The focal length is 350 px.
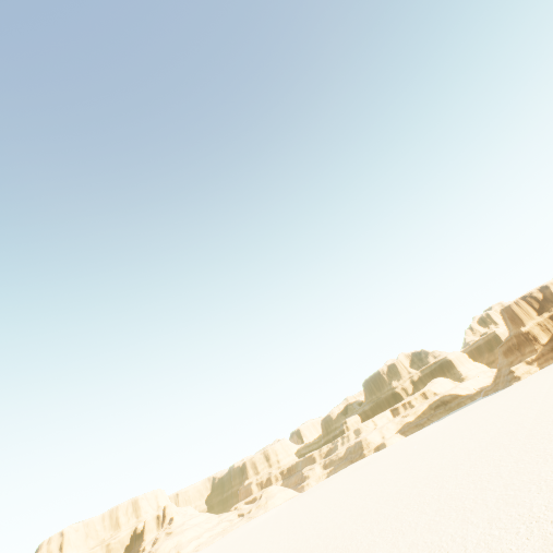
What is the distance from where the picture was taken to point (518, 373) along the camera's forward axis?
7003 cm

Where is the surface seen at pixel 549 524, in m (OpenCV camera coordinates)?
(8.33, 7.58, 10.01)

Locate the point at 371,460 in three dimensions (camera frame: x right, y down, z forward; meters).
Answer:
(20.30, 39.40, 71.56)

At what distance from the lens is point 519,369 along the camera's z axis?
70.7 meters

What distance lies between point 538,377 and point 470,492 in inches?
2163

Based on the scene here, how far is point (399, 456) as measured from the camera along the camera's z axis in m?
53.0

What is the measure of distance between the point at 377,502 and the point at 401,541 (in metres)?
13.4

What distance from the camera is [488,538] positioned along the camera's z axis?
1119 cm

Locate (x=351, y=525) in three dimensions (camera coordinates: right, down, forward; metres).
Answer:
(5.43, 17.86, 23.91)

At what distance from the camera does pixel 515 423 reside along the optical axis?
28.7 metres

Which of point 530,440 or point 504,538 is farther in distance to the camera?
point 530,440

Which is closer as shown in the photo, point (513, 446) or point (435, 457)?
point (513, 446)

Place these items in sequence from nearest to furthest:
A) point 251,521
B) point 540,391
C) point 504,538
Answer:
point 504,538 < point 540,391 < point 251,521

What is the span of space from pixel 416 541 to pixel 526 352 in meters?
75.2

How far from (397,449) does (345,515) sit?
143 ft

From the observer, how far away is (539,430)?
22054mm

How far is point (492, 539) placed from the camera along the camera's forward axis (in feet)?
35.9

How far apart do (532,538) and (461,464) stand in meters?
16.9

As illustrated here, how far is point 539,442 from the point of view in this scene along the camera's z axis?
63.3 ft

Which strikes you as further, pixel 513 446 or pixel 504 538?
pixel 513 446

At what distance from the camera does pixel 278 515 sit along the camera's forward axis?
64.7 metres

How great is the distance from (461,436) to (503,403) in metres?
17.0

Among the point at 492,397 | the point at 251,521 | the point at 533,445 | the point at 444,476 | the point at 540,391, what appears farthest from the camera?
the point at 251,521
